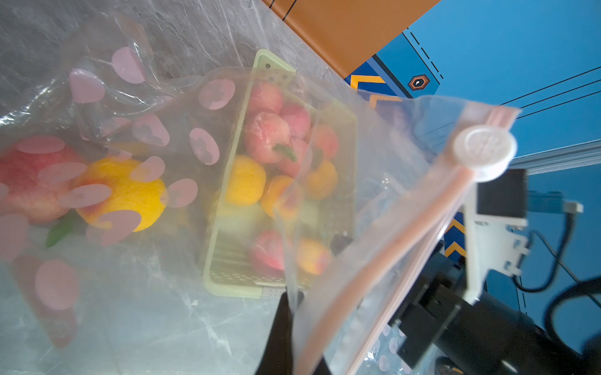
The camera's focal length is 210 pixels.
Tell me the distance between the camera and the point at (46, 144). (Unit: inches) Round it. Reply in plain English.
The estimated depth of the point at (46, 144) from the camera is 8 inches.
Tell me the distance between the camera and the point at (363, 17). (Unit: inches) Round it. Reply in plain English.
The estimated depth of the point at (363, 17) from the camera is 17 inches.
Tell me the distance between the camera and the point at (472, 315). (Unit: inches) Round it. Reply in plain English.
The estimated depth of the point at (472, 315) from the camera is 6 inches.
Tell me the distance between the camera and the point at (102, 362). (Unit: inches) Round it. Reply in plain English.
The estimated depth of the point at (102, 362) from the camera is 8 inches.
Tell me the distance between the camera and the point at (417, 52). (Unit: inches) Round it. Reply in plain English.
The estimated depth of the point at (417, 52) from the camera is 19 inches.
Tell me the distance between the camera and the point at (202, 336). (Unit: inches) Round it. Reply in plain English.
The estimated depth of the point at (202, 336) from the camera is 10 inches.
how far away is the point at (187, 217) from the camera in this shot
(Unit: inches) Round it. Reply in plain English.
Relative to the camera, the point at (187, 217) sits at a depth of 11 inches.
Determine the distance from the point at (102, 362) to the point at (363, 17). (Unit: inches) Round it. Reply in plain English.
The point at (102, 362) and the point at (363, 17) are 25 inches apart.
